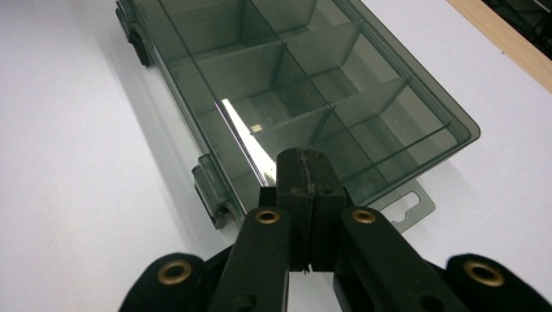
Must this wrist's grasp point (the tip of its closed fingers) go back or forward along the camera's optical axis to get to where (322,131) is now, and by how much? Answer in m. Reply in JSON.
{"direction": "forward", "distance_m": 0.043}

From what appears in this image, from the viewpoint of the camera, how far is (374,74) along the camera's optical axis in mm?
194

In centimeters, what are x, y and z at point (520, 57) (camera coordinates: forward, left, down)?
(31.1, -27.1, -10.9)

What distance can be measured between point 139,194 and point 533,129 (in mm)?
292

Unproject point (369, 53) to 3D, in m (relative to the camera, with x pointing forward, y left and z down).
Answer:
(0.191, -0.063, -0.069)

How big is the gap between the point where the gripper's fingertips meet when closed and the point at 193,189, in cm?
6.9

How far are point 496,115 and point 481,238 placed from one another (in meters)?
0.114

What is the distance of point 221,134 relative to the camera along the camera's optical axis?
0.172m

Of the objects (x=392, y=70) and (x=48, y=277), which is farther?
(x=392, y=70)

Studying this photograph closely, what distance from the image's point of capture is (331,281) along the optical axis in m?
0.144

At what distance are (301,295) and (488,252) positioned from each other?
0.119m

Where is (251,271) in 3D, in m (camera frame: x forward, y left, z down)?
(0.054, 0.005, 0.022)

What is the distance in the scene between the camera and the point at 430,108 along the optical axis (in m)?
0.167

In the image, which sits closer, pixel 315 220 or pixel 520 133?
pixel 315 220

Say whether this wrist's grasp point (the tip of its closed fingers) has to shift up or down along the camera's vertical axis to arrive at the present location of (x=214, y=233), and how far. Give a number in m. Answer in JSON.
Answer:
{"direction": "down", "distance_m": 0.033}

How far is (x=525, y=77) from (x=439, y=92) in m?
0.168

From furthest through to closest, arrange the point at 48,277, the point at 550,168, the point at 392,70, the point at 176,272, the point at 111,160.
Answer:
the point at 550,168
the point at 392,70
the point at 111,160
the point at 48,277
the point at 176,272

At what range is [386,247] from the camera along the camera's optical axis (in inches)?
2.36

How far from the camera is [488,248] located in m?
0.169

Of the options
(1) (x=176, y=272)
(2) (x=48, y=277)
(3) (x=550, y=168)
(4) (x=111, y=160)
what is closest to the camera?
(1) (x=176, y=272)

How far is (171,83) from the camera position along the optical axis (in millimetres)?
141

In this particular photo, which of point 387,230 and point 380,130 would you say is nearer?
point 387,230

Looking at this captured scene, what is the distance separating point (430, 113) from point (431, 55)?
0.371 ft

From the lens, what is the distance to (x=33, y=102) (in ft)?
0.528

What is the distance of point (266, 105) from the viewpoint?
18.8cm

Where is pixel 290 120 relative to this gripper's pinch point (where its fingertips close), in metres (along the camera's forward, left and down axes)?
(0.023, 0.001, -0.024)

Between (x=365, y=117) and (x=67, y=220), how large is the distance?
0.589 feet
